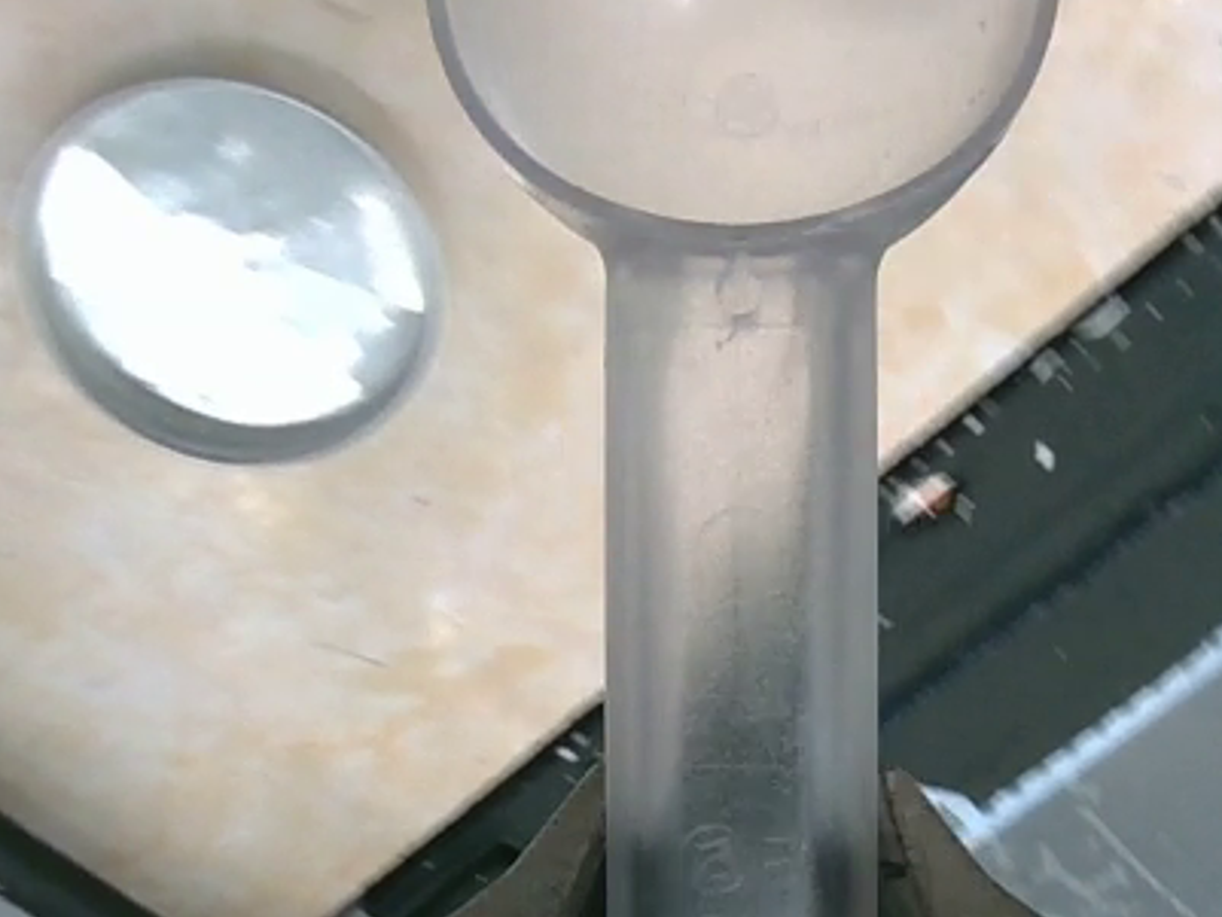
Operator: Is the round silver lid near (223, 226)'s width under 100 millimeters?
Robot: yes
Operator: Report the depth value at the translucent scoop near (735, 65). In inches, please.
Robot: 4.1 inches
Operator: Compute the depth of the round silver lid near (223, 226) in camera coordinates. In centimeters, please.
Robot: 28.4 centimeters
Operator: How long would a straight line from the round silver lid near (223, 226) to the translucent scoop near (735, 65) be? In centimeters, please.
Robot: 21.7 centimeters
